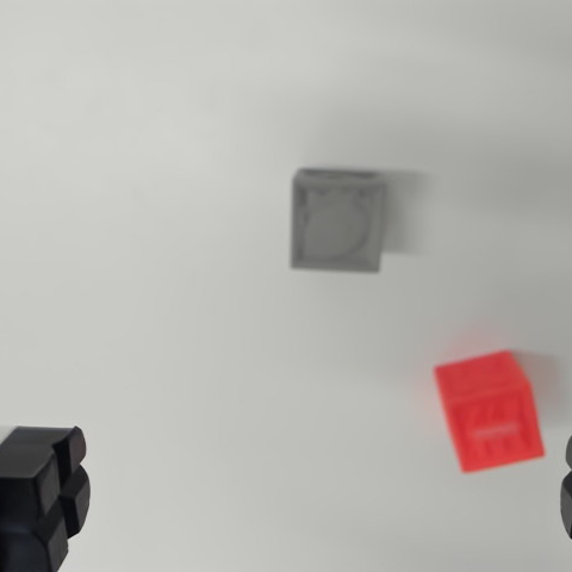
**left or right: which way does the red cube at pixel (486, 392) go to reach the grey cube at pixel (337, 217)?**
Left

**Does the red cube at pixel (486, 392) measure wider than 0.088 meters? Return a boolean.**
False

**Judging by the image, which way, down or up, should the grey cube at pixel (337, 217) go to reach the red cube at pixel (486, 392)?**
Down

